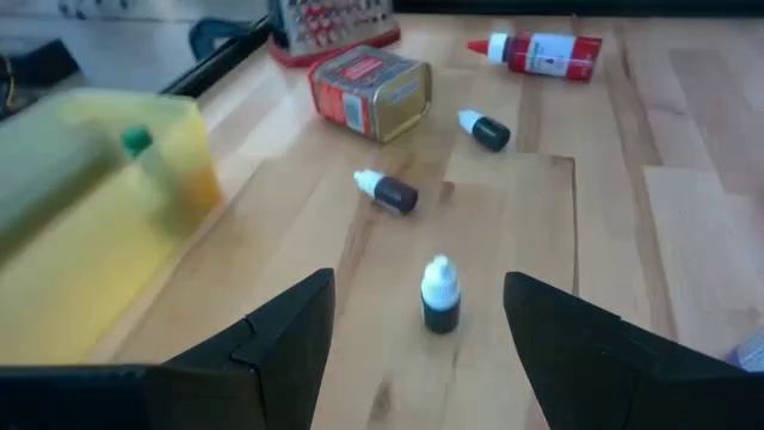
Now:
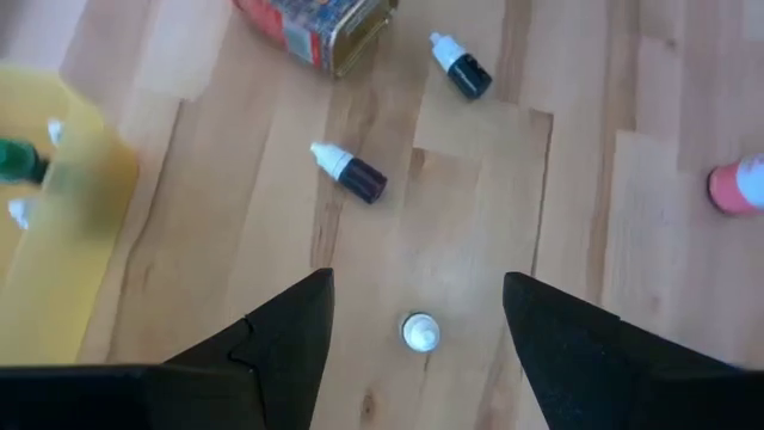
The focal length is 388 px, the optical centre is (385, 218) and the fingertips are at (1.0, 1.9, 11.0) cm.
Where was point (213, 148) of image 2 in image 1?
[277, 187]
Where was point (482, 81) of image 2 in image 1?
[500, 129]
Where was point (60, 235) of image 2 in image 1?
[136, 213]
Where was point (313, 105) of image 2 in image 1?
[361, 159]
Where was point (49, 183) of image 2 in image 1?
[144, 158]
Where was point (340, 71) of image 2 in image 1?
[386, 138]
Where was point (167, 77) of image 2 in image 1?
[260, 148]
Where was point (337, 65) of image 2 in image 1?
[383, 132]
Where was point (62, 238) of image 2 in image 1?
[137, 217]
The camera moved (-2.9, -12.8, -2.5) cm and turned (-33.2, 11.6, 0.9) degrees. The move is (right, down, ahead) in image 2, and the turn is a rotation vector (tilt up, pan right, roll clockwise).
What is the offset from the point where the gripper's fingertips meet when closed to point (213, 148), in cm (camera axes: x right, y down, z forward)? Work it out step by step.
Same point in image 1: (277, 187)
Lens distortion: small
Corrected for the turn = (277, 187) rotated by (33.2, -11.6, -0.9) degrees = (136, -98)
Disparity in y = -98 − 148 = -246 px
Pixels from centre = -98 − 218 = -316 px
Depth = (focal length × move down − pixels from centre × move ahead) / disparity = (388 × (-12.8) − (-316) × (-2.5)) / (-246) = (-4966.4 − 790) / (-246) = -5756.4 / (-246) = 23.4 cm
Right of the camera = (x − centre x) × depth / focal length = (213 − 385) × 23.4 / 388 = -10.4 cm
Down from the camera = (y − centre y) × depth / focal length = (148 − 218) × 23.4 / 388 = -4.2 cm
From the fingertips = (right, down, depth) − fingertips = (-10.4, -4.2, 23.4) − (1.0, 1.9, 11.0) = (-11.4, -6.1, 12.4) cm
Between the fingers? no
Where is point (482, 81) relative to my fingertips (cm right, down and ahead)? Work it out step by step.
Same point in image 1: (500, 129)
Lens distortion: small
Corrected for the turn = (500, 129) rotated by (33.2, -11.6, -0.9) degrees = (440, -174)
Disparity in y = -174 − 81 = -255 px
Pixels from centre = -174 − 218 = -392 px
Depth = (focal length × move down − pixels from centre × move ahead) / disparity = (388 × (-12.8) − (-392) × (-2.5)) / (-255) = (-4966.4 − 980) / (-255) = -5946.4 / (-255) = 23.3 cm
Right of the camera = (x − centre x) × depth / focal length = (482 − 385) × 23.3 / 388 = 5.8 cm
Down from the camera = (y − centre y) × depth / focal length = (81 − 218) × 23.3 / 388 = -8.2 cm
From the fingertips = (right, down, depth) − fingertips = (5.8, -8.2, 23.3) − (1.0, 1.9, 11.0) = (4.8, -10.1, 12.3) cm
Between the fingers? no
